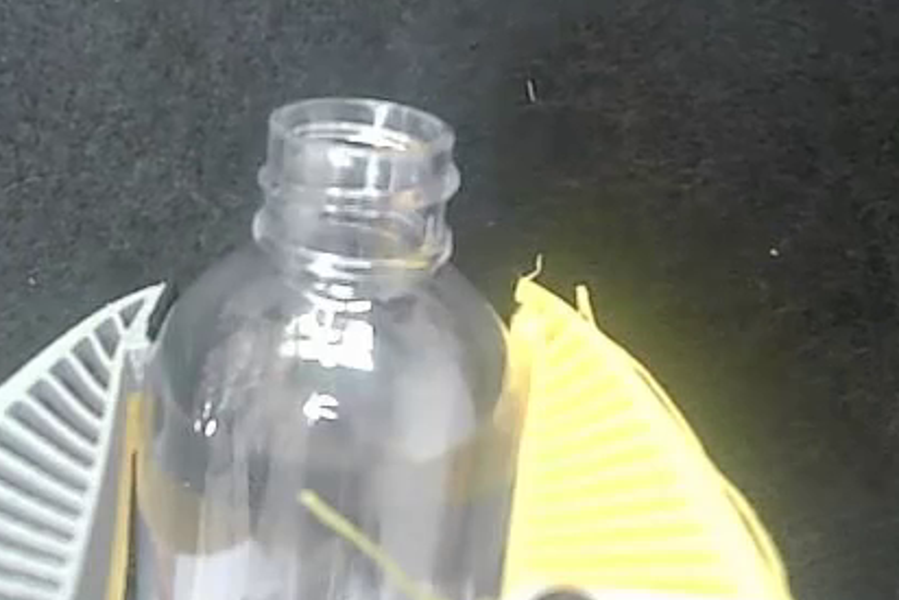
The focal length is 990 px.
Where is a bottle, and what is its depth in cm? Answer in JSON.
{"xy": [332, 409], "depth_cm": 10.2}
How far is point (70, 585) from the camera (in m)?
0.086
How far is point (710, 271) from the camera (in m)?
0.150
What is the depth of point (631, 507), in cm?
9.4
